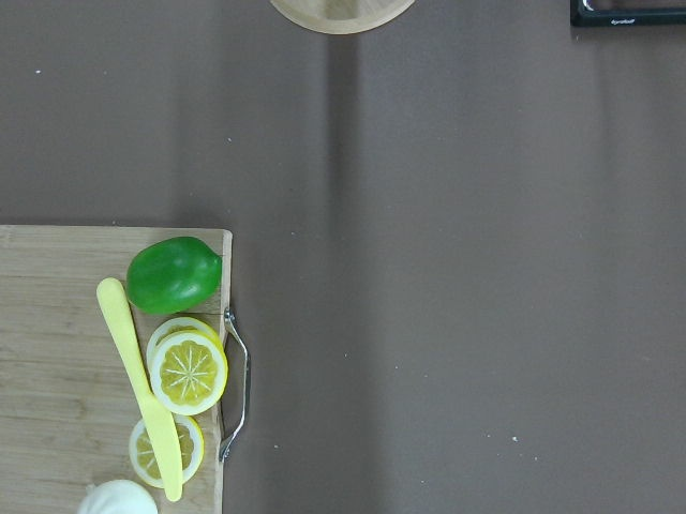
Q1. The spot at 483,195 and the spot at 47,371: distance?
[A] 14.4 in
[B] 24.6 in
A1. A

Q2. The spot at 338,296 and the spot at 144,240: distance?
[A] 3.7 in
[B] 6.2 in
A2. B

Q3. The spot at 628,255 and the spot at 362,486: distance?
[A] 6.2 in
[B] 16.7 in
[C] 10.2 in
[D] 27.3 in
A3. C

Q4. Need depth of the spot at 483,195 from the camera.
[A] 132.2 in
[B] 30.4 in
[C] 63.4 in
[D] 14.6 in
A4. D

Q5. Estimate the camera's range to the spot at 628,255.
[A] 20.6 in
[B] 14.0 in
[C] 9.5 in
[D] 6.4 in
A5. B

Q6. Guess how far the spot at 20,347 is from the lens.
[A] 152.5 in
[B] 71.2 in
[C] 15.5 in
[D] 33.2 in
A6. C

Q7. Camera-to-spot at 144,240 range?
[A] 10.1 in
[B] 15.2 in
A7. B

